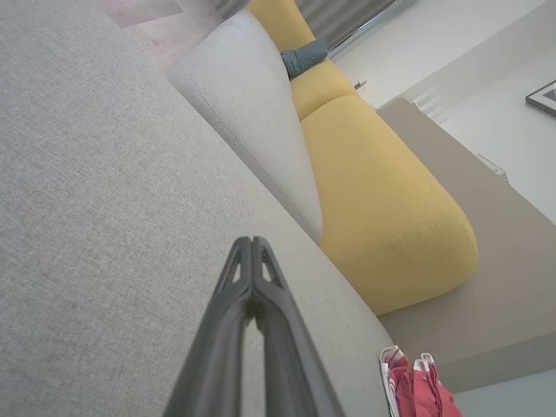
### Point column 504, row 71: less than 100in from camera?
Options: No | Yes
Yes

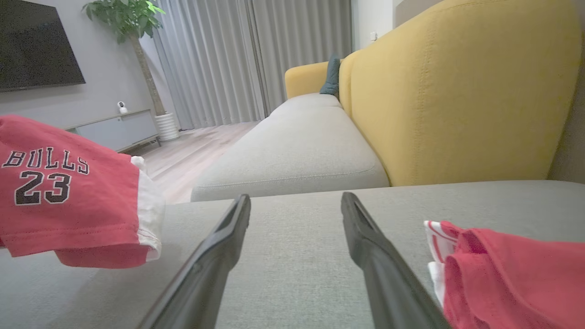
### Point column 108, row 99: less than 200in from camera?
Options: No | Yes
Yes

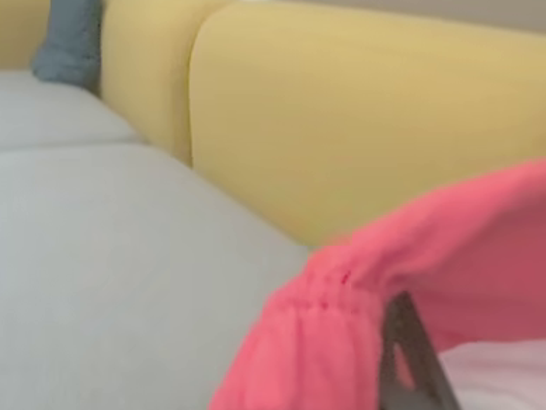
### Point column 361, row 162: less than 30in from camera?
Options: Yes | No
No

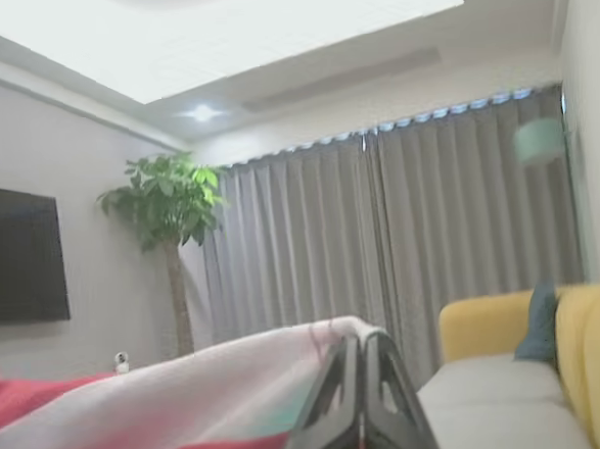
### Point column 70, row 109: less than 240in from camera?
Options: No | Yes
Yes

